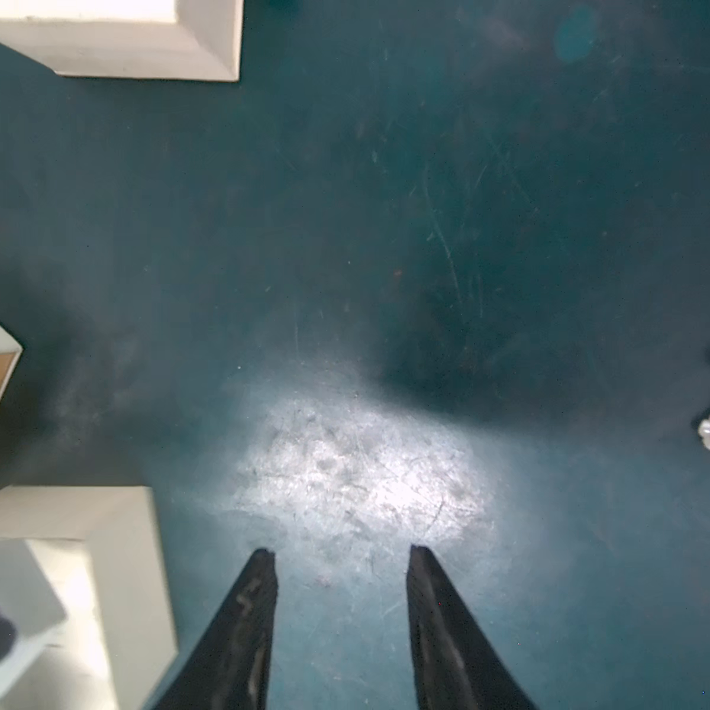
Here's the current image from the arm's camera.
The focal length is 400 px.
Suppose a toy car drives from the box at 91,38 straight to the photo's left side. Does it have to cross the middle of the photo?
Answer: no
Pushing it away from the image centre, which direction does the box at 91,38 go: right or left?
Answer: left
